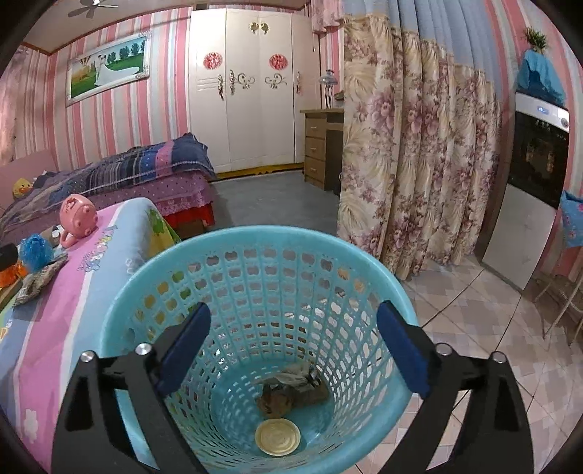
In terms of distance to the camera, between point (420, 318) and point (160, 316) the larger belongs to point (420, 318).
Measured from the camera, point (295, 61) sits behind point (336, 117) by 46 centimetres.
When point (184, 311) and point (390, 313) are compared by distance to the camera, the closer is point (390, 313).
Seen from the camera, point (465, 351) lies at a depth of 55 centimetres.
